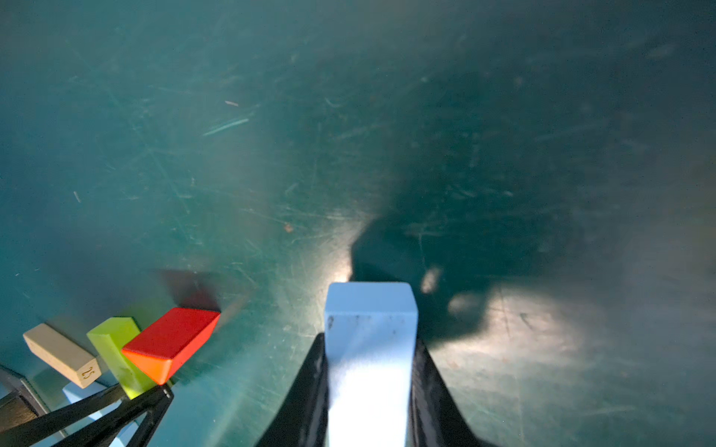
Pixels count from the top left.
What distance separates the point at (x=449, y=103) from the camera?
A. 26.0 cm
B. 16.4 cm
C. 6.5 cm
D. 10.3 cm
C

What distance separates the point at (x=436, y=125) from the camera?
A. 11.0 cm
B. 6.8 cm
B

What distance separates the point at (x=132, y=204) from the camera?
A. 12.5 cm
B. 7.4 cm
A

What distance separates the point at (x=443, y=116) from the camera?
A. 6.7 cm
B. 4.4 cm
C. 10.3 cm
A

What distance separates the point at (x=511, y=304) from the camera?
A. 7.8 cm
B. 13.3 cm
A

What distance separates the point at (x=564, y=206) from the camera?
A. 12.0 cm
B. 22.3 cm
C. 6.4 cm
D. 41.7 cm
C

